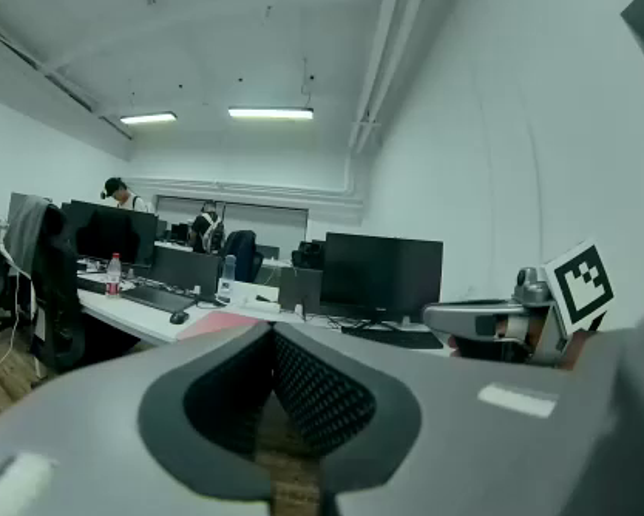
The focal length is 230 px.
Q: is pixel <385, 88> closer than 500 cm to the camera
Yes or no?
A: Yes.
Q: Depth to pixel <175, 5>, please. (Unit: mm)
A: 1211 mm.
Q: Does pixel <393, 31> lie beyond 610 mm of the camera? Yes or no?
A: Yes.
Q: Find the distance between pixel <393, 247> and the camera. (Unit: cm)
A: 119.3 cm.
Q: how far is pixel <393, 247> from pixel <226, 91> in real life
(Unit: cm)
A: 355.0 cm.
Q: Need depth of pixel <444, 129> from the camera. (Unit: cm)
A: 155.1 cm.
